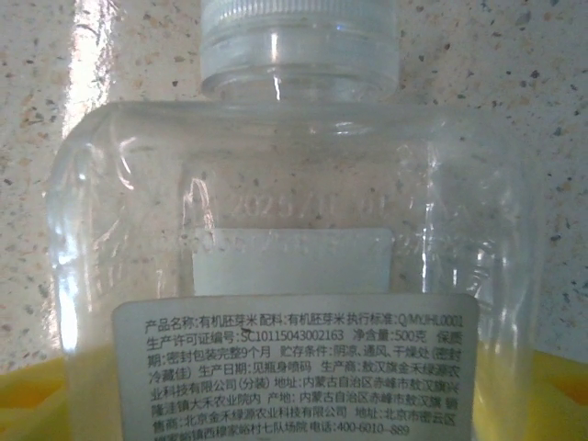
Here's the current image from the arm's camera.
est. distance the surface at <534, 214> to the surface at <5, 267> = 17 cm.
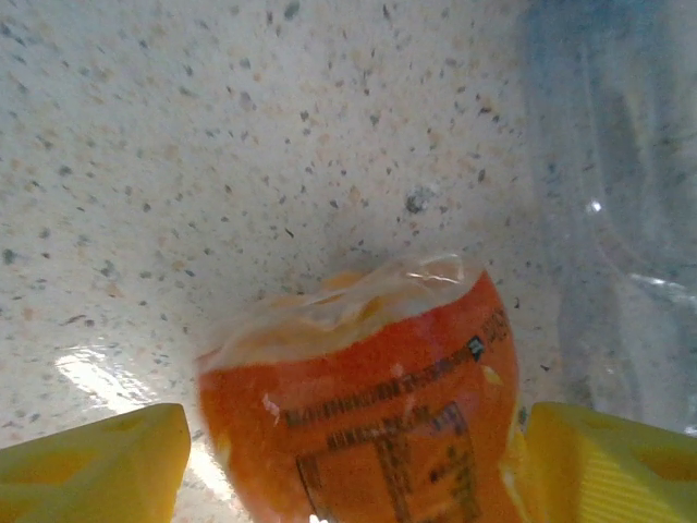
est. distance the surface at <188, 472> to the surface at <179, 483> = 4 cm.
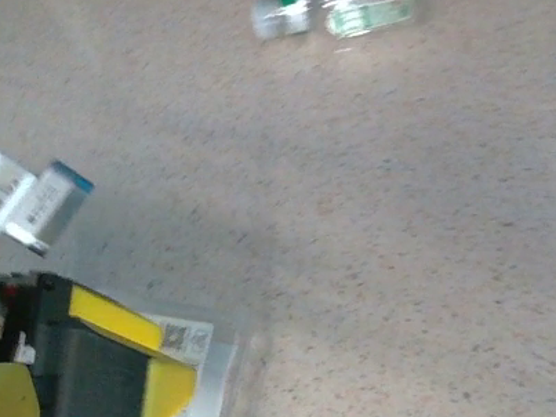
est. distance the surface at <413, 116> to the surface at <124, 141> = 28 cm.
